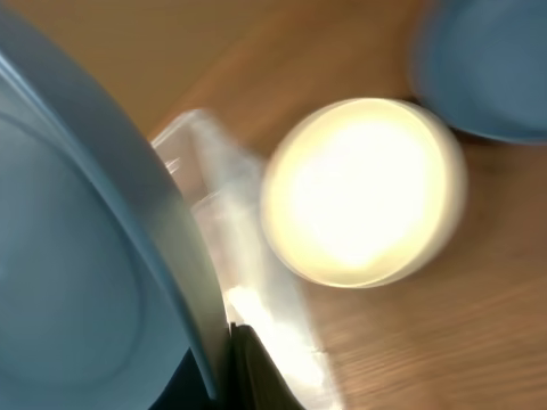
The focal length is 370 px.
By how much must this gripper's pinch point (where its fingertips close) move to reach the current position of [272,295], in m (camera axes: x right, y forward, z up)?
(0.008, 0.377, -0.080)

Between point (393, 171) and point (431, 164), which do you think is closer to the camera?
point (431, 164)

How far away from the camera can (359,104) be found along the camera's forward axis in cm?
41.1

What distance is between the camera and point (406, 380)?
1.212 ft

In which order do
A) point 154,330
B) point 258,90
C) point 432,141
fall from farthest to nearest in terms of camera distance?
point 258,90, point 432,141, point 154,330

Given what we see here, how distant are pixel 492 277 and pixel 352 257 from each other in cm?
13.0

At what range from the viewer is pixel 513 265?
0.341m

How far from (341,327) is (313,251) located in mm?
88

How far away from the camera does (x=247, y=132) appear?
0.553 metres

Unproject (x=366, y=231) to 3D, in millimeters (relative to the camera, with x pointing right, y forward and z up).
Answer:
(101, 419, -29)

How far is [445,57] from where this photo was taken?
0.406 meters

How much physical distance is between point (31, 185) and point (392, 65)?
429mm

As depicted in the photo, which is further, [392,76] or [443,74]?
[392,76]

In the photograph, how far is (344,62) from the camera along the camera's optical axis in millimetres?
480

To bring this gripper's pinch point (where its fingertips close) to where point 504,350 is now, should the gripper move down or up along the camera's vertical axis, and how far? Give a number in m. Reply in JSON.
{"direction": "down", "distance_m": 0.089}

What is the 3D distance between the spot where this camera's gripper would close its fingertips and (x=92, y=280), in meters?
0.050

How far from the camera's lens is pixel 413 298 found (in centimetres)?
38.1

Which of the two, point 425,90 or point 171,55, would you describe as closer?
point 425,90

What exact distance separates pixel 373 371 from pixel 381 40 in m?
0.375

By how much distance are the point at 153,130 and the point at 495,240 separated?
0.582 m

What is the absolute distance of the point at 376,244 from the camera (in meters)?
0.409

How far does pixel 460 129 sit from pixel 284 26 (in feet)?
1.006

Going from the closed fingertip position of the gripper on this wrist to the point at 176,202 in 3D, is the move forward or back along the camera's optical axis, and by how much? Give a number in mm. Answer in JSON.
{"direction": "back", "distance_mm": 17}

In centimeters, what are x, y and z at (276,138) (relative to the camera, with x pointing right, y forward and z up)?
(0.3, 51.9, 9.3)

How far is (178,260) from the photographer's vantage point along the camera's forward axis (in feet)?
0.210

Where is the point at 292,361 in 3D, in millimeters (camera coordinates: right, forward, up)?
(21, 439, -184)

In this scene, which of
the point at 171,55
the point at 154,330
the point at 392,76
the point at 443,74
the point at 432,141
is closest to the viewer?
the point at 154,330
